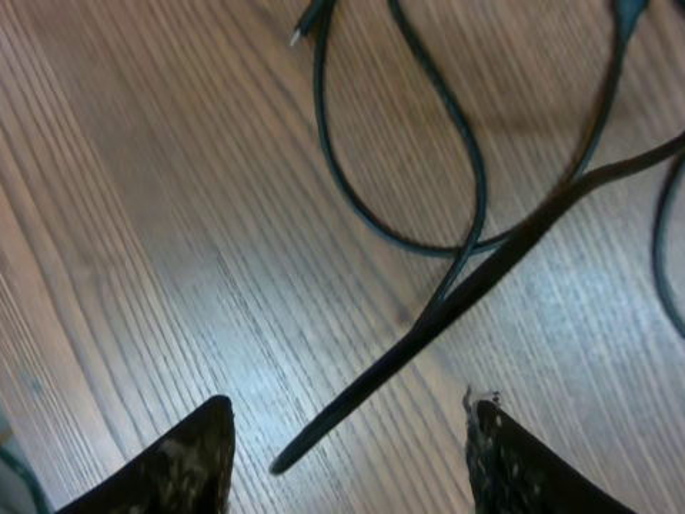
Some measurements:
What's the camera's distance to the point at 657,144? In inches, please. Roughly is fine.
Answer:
Depth: 8 in.
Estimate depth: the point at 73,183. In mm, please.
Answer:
The camera is 260 mm from the point at 73,183.
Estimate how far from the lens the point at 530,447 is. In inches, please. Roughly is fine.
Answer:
Depth: 3 in.
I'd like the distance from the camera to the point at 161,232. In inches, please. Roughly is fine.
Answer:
That's 10 in.
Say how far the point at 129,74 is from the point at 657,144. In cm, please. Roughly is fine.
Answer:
I get 26 cm.
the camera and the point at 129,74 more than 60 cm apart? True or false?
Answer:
false
